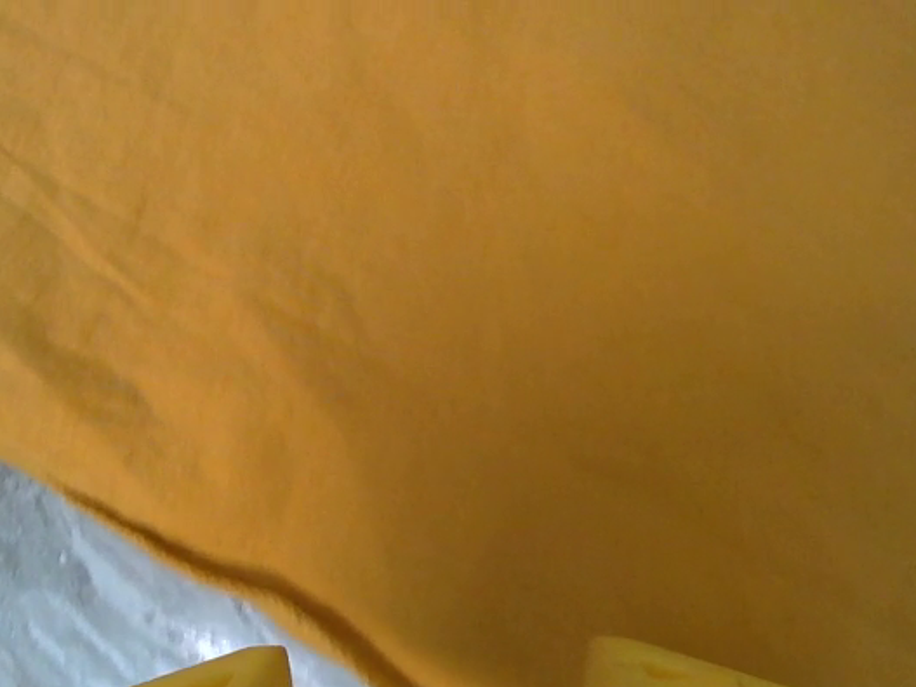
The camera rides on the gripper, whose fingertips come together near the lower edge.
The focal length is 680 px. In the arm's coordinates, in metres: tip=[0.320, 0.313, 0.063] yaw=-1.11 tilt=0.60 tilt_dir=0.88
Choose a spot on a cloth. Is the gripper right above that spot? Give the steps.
Cloth: at (494, 334)
Going straight down, the gripper lands at: (491, 620)
Offset right in the image ≈ 0.002 m
Offset up in the image ≈ 0.056 m
Image right, in the arm's axes = (cos(yaw), sin(yaw)) = (cos(-1.11), sin(-1.11)) = (0.445, -0.896)
Image up, in the arm's axes = (-sin(yaw), cos(yaw)) = (0.896, 0.445)
Move = offset right × image right + offset up × image up = 0.002 × (0.445, -0.896) + 0.056 × (0.896, 0.445) = (0.051, 0.023) m
Target = tip + move = (0.320, 0.313) + (0.051, 0.023) = (0.371, 0.336) m
Distance to move = √(0.051² + 0.023²) = 0.056 m
Lined up (within 0.02 m)? 0.056 ≥ 0.02, so no
